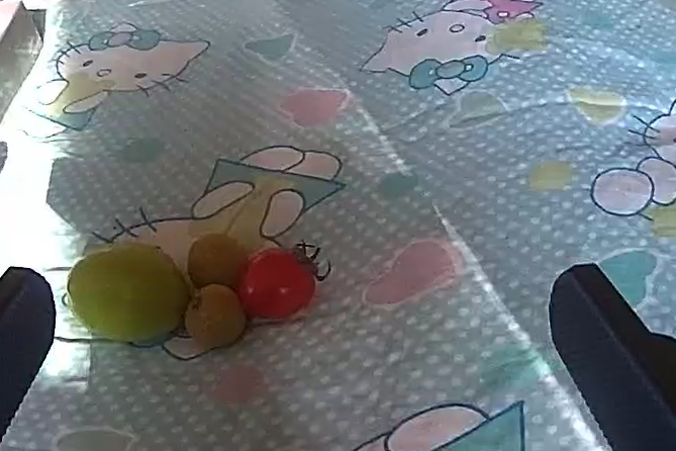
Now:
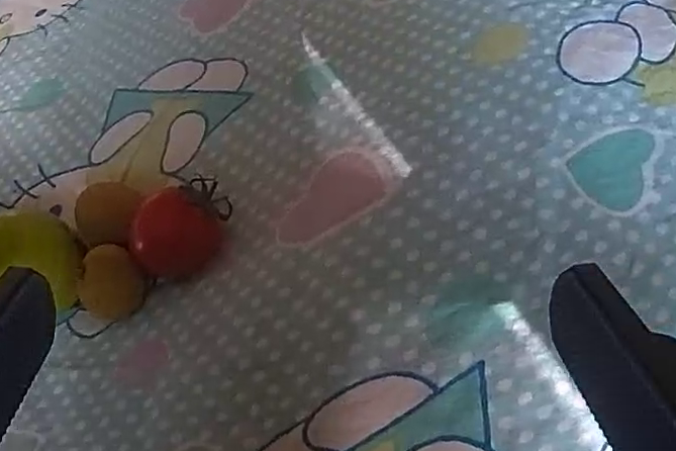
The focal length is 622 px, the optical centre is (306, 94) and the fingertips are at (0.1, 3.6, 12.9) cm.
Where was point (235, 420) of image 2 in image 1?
[326, 432]
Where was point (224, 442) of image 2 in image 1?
[315, 448]
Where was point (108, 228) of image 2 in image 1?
[219, 272]
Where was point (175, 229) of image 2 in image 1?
[281, 281]
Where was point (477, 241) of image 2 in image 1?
[523, 317]
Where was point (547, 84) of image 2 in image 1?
[582, 210]
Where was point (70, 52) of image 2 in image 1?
[171, 117]
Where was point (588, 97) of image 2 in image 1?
[612, 224]
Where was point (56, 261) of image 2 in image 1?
[164, 292]
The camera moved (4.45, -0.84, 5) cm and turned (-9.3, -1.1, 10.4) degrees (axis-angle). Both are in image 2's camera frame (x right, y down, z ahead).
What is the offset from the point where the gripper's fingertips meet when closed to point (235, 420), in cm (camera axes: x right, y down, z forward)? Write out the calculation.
Match in image 1: (326, 432)
Lens distortion: too large to triangulate
Estimated depth ≈ 14.4 cm
Right of the camera ≈ -1.8 cm
Down from the camera ≈ 8.4 cm
From the fingertips = (right, down, depth) − fingertips = (-1.8, 8.4, 14.4) − (0.1, 3.6, 12.9) = (-1.9, 4.8, 1.5) cm
Is that point where the fingertips would close? no
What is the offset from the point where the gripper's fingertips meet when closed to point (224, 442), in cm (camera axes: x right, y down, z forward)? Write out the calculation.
Match in image 1: (315, 448)
Lens distortion: too large to triangulate
Estimated depth ≈ 14.0 cm
Right of the camera ≈ -2.1 cm
Down from the camera ≈ 8.9 cm
From the fingertips = (right, down, depth) − fingertips = (-2.1, 8.9, 14.0) − (0.1, 3.6, 12.9) = (-2.2, 5.3, 1.1) cm
Is that point where the fingertips would close? no
